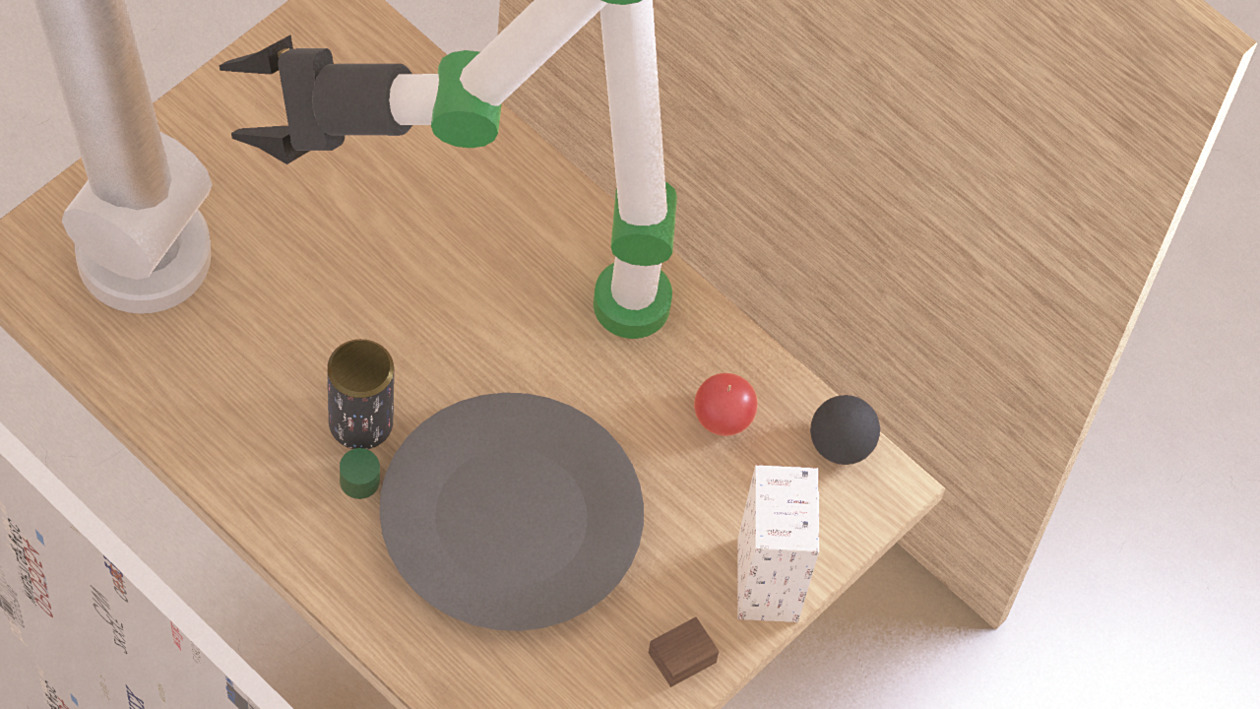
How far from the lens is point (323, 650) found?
393.7cm

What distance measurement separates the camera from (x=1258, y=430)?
13.736 feet

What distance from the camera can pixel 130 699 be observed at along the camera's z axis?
3.00 m

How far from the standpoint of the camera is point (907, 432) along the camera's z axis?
385.1 centimetres

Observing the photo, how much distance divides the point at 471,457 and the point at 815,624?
926 mm

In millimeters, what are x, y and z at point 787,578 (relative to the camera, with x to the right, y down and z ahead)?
(152, 217, 3054)

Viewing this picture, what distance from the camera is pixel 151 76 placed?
4329 millimetres

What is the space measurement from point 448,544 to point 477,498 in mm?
59

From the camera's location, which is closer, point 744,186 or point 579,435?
point 579,435

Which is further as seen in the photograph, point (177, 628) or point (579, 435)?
point (579, 435)

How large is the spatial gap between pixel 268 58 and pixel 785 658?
1.33 metres

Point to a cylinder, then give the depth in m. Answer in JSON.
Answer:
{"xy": [359, 473], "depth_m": 3.152}

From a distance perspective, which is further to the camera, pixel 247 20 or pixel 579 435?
pixel 247 20

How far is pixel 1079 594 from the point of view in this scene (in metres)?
4.05

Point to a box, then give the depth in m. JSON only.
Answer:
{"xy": [778, 544], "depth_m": 3.001}

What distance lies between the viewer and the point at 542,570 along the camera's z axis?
3147 millimetres

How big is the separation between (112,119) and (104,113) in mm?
12

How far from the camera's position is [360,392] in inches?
121.88

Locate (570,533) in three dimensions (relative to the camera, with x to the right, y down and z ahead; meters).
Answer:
(-0.060, 0.180, 3.169)
